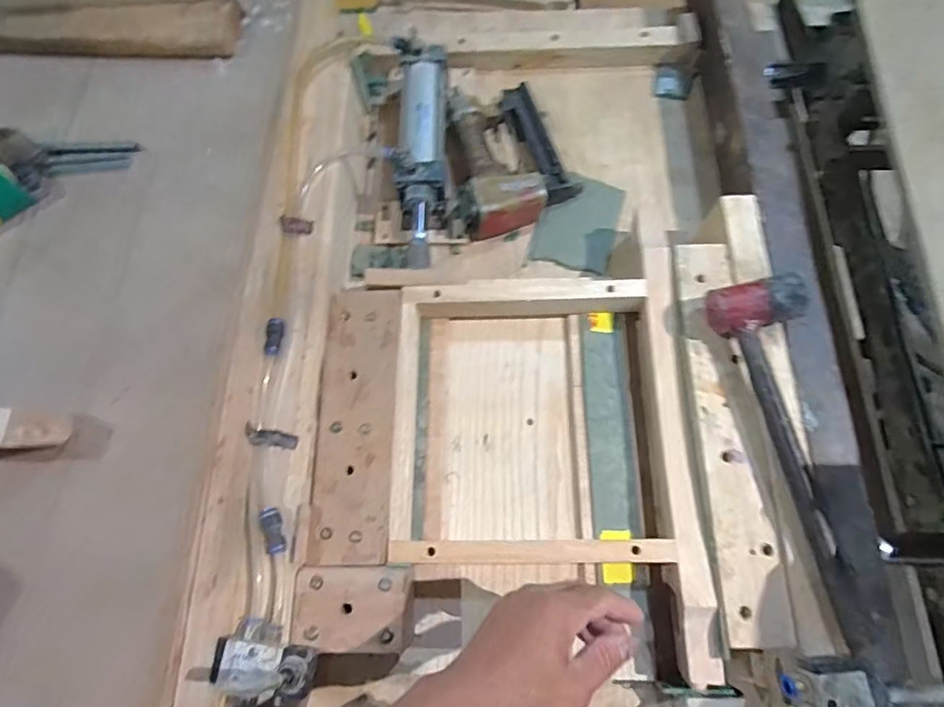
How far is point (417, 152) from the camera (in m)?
0.640
